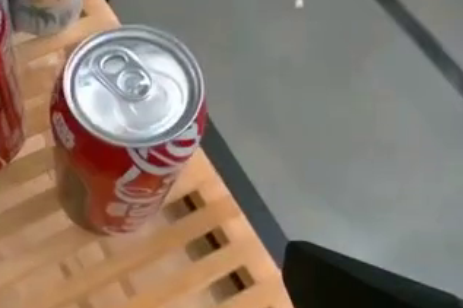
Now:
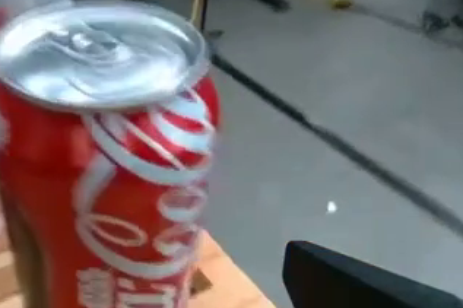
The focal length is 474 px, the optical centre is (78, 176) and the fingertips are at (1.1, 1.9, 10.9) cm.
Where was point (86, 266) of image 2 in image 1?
[115, 201]
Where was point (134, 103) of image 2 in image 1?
[157, 141]
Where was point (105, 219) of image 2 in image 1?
[130, 188]
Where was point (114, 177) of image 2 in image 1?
[140, 174]
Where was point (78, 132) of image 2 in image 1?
[123, 155]
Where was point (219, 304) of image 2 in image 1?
[186, 182]
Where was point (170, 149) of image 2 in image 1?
[174, 159]
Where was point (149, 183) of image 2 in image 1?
[159, 174]
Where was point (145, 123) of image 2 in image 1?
[161, 147]
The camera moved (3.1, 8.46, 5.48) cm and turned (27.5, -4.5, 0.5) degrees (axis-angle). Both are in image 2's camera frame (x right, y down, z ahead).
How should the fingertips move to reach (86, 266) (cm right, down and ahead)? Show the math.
In image 1: (115, 201)
Lens distortion: small
Corrected for the turn = (115, 201) rotated by (-27.5, 4.5, -0.5) degrees = (164, 457)
Parallax in y = 457 − 266 = 191 px
Pixels from centre = 457 − 176 = 281 px
Depth = (focal length × move down − pixels from centre × move ahead) ÷ parallax = (474 × 8.46 − 281 × 5.48) ÷ 191 = (4010.04 − 1539.88) ÷ 191 = 2470.16 ÷ 191 = 12.9 cm
Right of the camera = (x − centre x) × depth ÷ focal length = (86 − 78) × 12.9 ÷ 474 = 0.2 cm
Down from the camera = (y − centre y) × depth ÷ focal length = (266 − 176) × 12.9 ÷ 474 = 2.4 cm
Offset = (right, down, depth) − fingertips = (0.2, 2.4, 12.9) − (1.1, 1.9, 10.9) = (-0.9, 0.5, 2.0) cm
Is that point where the fingertips would close? no
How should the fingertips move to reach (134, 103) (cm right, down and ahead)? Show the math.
In image 1: (157, 141)
Lens distortion: small
Corrected for the turn = (157, 141) rotated by (-27.5, 4.5, -0.5) degrees = (206, 381)
Parallax in y = 381 − 103 = 278 px
Pixels from centre = 381 − 176 = 205 px
Depth = (focal length × move down − pixels from centre × move ahead) ÷ parallax = (474 × 8.46 − 205 × 5.48) ÷ 278 = (4010.04 − 1123.4) ÷ 278 = 2886.64 ÷ 278 = 10.4 cm
Right of the camera = (x − centre x) × depth ÷ focal length = (134 − 78) × 10.4 ÷ 474 = 1.2 cm
Down from the camera = (y − centre y) × depth ÷ focal length = (103 − 176) × 10.4 ÷ 474 = -1.6 cm
Offset = (right, down, depth) − fingertips = (1.2, -1.6, 10.4) − (1.1, 1.9, 10.9) = (0.1, -3.5, -0.5) cm
Is that point where the fingertips would close? no
